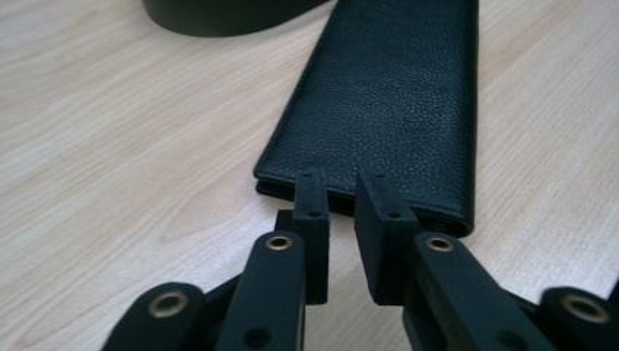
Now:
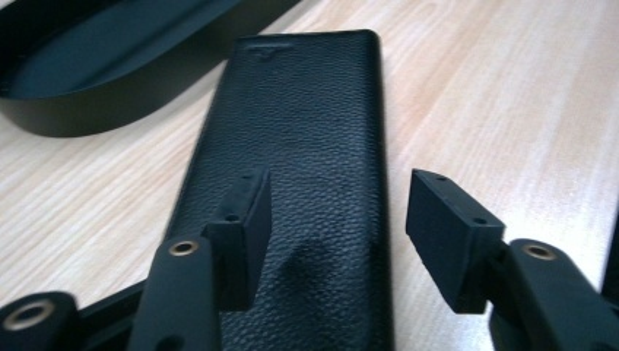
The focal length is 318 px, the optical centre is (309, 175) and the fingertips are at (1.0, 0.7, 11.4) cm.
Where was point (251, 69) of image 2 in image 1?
[364, 2]
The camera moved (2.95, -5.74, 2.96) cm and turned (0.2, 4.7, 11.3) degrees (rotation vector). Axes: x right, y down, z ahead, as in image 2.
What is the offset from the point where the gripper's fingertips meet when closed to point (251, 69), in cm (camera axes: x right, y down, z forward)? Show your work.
In image 1: (364, 2)
Lens distortion: small
Corrected for the turn = (364, 2) rotated by (-0.2, -4.7, -11.3) degrees = (303, 0)
Shift in y = 0 − 69 = -69 px
Pixels from centre = 0 − 175 = -175 px
Depth = (focal length × move down − pixels from centre × move ahead) / shift = (318 × (-5.74) − (-175) × 2.96) / (-69) = (-1825.32 − (-518)) / (-69) = -1307.32 / (-69) = 18.9 cm
Right of the camera = (x − centre x) × depth / focal length = (251 − 309) × 18.9 / 318 = -3.4 cm
Down from the camera = (y − centre y) × depth / focal length = (69 − 175) × 18.9 / 318 = -6.3 cm
From the fingertips = (right, down, depth) − fingertips = (-3.4, -6.3, 18.9) − (1.0, 0.7, 11.4) = (-4.4, -7.0, 7.5) cm
Between the fingers? no
